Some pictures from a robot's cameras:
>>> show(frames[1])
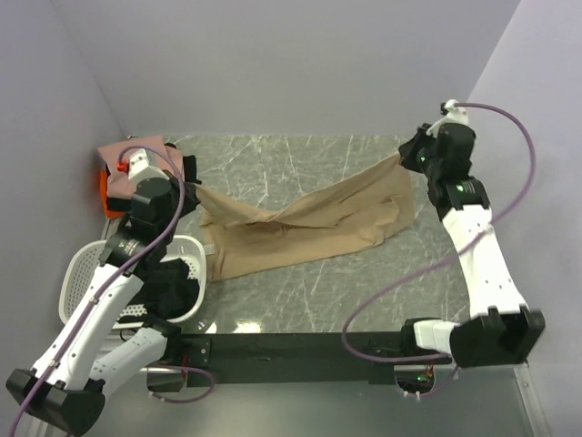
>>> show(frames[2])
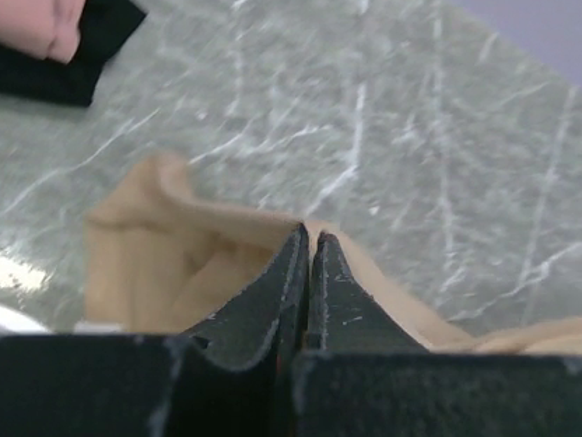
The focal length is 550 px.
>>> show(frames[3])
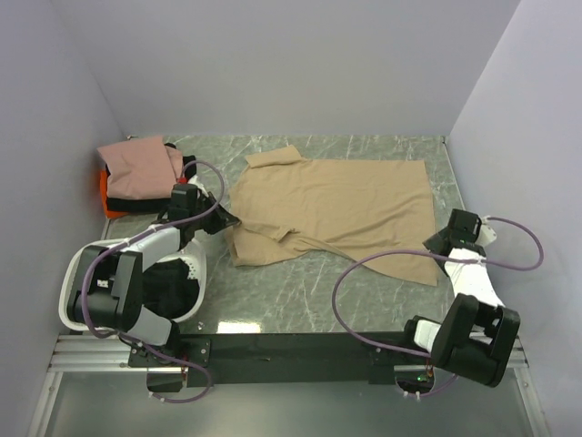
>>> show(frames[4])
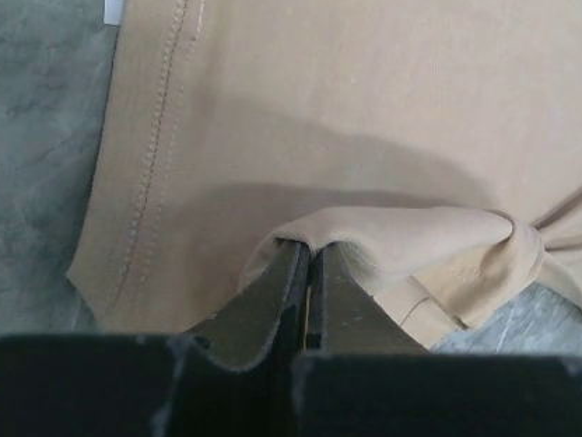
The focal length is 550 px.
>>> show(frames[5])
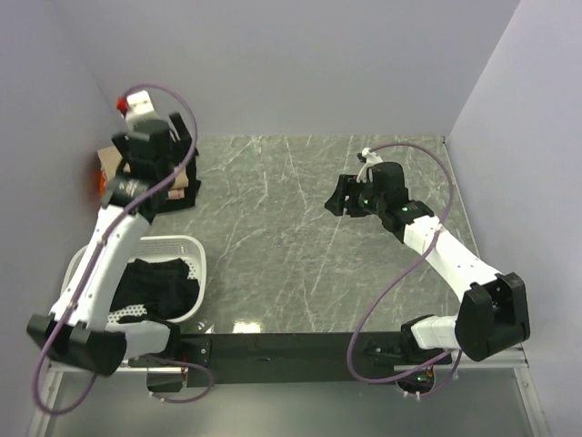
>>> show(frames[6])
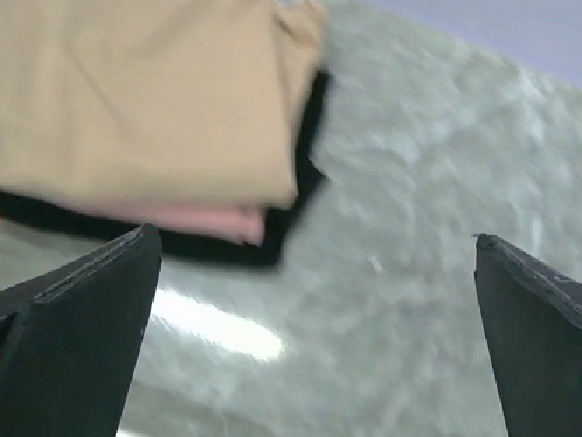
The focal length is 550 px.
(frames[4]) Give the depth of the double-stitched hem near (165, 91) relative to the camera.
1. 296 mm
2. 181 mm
2
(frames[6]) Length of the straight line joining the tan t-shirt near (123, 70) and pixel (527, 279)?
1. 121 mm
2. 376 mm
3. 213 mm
2
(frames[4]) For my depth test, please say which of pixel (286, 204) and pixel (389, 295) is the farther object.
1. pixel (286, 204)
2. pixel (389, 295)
2
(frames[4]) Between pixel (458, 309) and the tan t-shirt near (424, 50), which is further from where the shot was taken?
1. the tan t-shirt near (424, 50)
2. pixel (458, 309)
2
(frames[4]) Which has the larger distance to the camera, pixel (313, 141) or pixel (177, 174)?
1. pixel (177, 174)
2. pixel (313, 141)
2
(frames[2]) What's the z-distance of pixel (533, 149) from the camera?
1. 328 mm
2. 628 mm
2
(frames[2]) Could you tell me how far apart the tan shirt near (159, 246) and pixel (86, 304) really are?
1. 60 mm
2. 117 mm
1
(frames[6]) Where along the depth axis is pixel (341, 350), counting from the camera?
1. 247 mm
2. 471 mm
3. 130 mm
2
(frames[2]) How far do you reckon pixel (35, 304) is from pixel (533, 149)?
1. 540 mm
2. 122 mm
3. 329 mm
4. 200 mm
1
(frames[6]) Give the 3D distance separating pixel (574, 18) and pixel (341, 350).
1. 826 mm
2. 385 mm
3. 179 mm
2
